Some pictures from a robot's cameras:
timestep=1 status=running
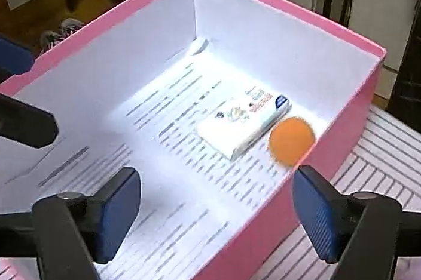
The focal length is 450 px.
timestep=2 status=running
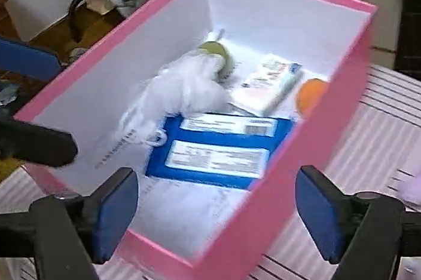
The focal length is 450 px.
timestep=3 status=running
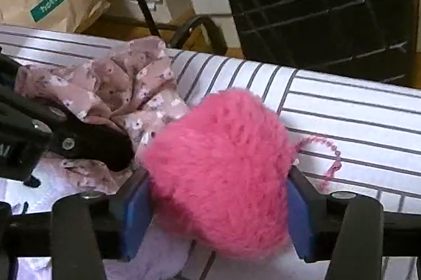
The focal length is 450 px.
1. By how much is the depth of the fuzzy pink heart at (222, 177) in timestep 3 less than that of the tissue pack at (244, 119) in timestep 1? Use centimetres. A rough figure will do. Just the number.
24
